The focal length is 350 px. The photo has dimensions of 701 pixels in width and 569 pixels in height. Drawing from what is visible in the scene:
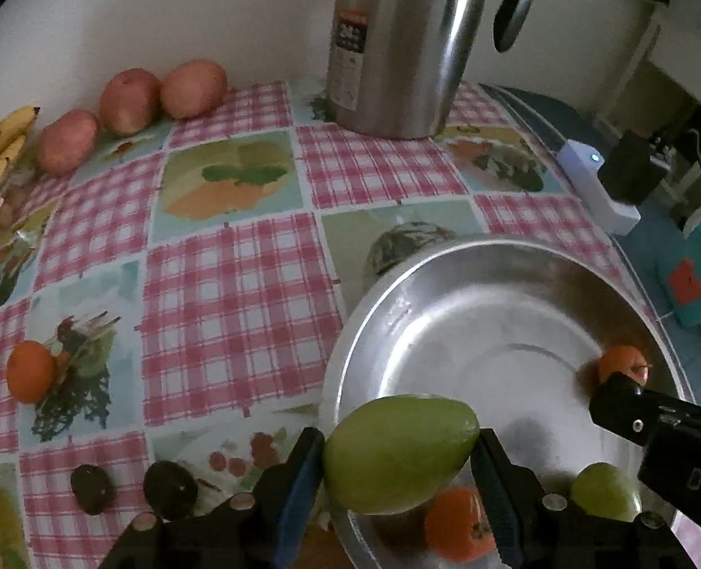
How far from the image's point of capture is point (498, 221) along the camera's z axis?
0.819ft

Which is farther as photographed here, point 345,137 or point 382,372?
point 345,137

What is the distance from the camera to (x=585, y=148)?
0.980 feet

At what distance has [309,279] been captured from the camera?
8.18 inches

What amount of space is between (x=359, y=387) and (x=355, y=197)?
146mm

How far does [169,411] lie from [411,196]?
0.708ft

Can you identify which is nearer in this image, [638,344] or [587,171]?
[638,344]

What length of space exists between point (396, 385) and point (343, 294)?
0.062 metres

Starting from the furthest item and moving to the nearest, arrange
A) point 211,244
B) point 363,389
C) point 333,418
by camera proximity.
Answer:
point 211,244 → point 363,389 → point 333,418

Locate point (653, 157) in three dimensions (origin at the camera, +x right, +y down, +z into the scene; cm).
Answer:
(25.2, -12.8, 19.9)

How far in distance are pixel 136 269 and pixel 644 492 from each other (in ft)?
1.212

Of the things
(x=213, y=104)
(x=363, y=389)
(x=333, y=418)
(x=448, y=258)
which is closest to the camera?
(x=333, y=418)

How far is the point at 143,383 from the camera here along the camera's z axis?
0.166 m

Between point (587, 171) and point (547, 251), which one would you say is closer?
point (547, 251)

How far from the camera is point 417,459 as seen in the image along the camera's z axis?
9.1 cm

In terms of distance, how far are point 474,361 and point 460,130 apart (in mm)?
256

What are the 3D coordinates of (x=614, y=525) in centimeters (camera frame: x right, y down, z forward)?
(6.4, 5.7, 5.0)

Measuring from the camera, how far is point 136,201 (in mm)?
242

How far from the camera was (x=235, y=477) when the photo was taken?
0.144 metres

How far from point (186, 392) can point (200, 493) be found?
5.4 cm

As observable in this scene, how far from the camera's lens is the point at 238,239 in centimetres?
22.2

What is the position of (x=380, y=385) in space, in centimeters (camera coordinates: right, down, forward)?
(1.5, 5.1, 16.7)

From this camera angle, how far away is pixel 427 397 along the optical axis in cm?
10.5
